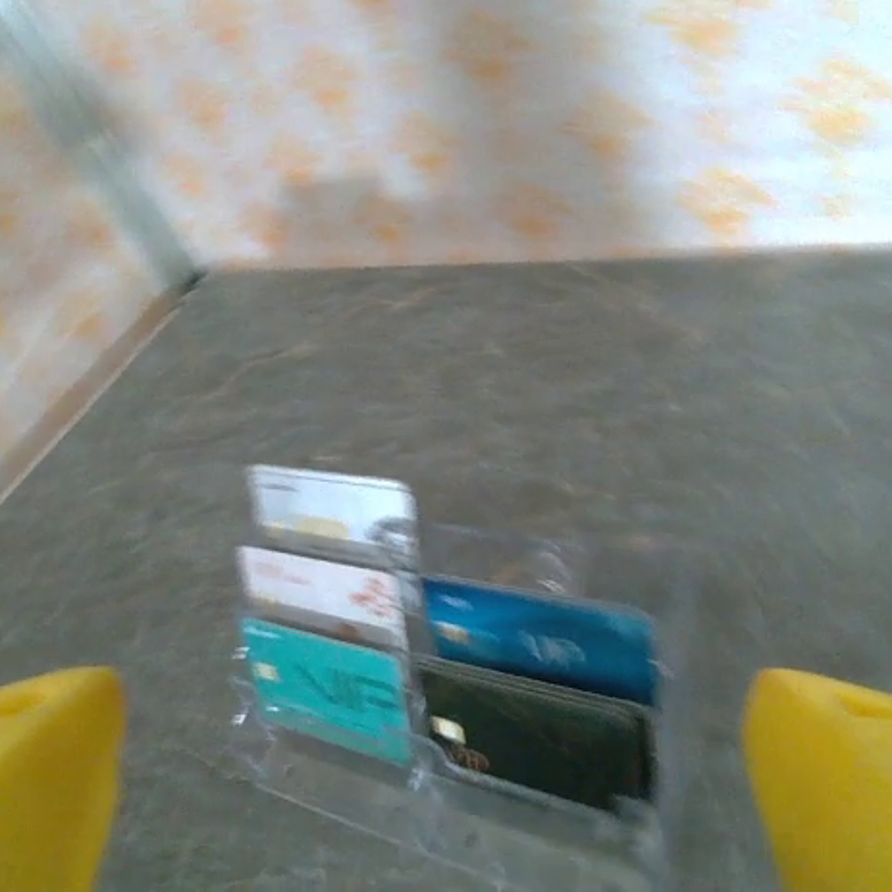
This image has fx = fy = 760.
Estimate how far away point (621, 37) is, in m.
0.457
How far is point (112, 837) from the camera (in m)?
0.372
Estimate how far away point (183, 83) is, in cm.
64.4
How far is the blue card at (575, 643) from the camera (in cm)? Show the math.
True size: about 8.9 cm
Opposite edges: (425, 609), (656, 662)
Size in pixels = sqrt((656 - 425)^2 + (662 - 609)^2) = 237 px
Depth = focal length * true size / size in pixels = 760 * 8.9 / 237 = 28.5 cm
